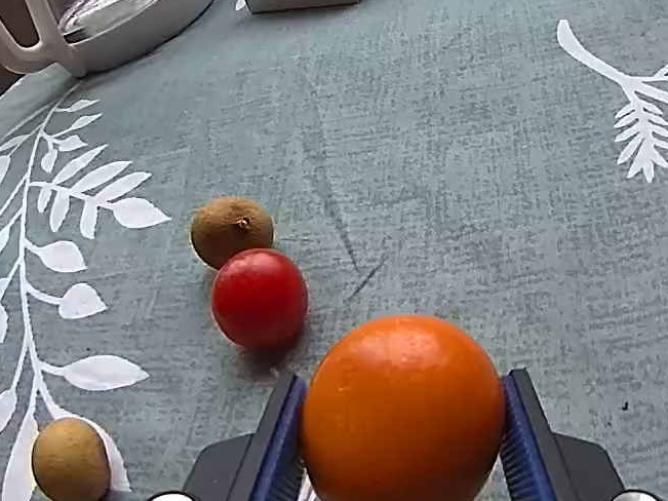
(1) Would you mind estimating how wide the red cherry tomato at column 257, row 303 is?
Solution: 2.9 cm
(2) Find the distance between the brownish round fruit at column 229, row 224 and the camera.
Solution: 20.6 cm
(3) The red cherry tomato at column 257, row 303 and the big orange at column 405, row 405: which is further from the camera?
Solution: The red cherry tomato
